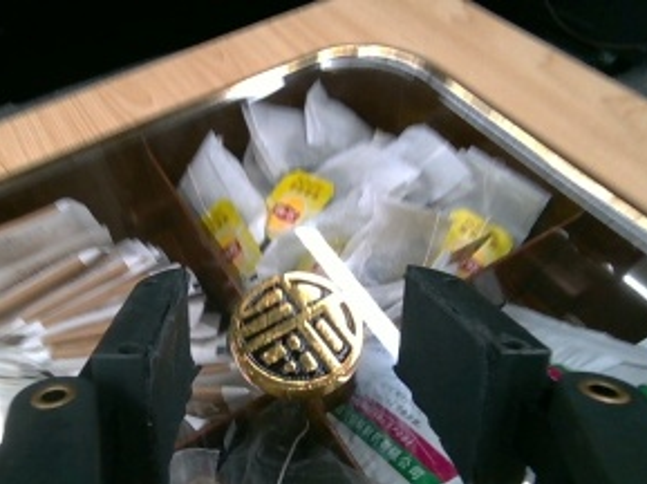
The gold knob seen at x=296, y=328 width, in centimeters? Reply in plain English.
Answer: From the image, the width of the gold knob seen at x=296, y=328 is estimated at 3.7 centimeters.
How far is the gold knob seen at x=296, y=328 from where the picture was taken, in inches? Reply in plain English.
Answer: In camera coordinates, the gold knob seen at x=296, y=328 has a depth of 5.5 inches.
